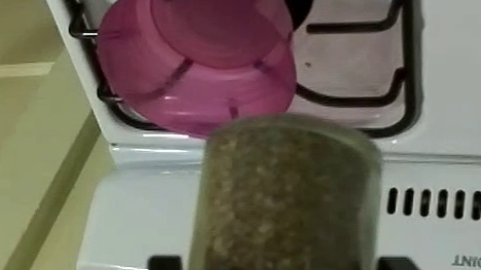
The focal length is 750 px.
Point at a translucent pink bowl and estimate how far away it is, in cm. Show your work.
Location: (195, 33)
Edges: (104, 73), (289, 15)
Apparent size = √((289 − 104)² + (73 − 15)²) = 194 px
Actual size ≈ 11.8 cm
Depth = focal length × actual size / apparent size = 750 × 11.8 / 194 = 45.6 cm
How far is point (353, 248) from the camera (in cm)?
15.4
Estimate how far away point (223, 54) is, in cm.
48.3
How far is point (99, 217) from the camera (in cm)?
62.0
